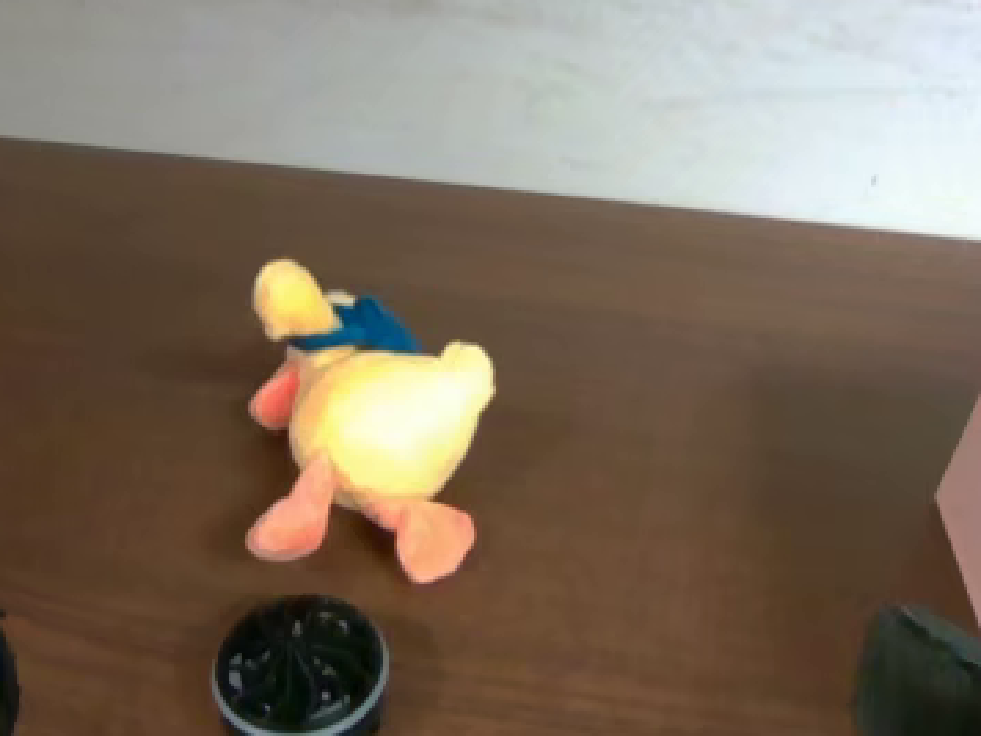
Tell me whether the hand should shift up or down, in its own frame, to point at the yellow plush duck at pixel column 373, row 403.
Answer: down
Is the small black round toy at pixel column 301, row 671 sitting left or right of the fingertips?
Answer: left
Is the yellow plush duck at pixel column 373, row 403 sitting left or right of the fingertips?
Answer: left
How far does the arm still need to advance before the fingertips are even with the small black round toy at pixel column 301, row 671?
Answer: about 4.7 inches
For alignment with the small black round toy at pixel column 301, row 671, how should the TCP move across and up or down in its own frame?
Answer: left: 1.6 inches, down: 5.0 inches
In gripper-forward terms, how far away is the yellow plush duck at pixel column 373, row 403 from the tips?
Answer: about 8.2 inches
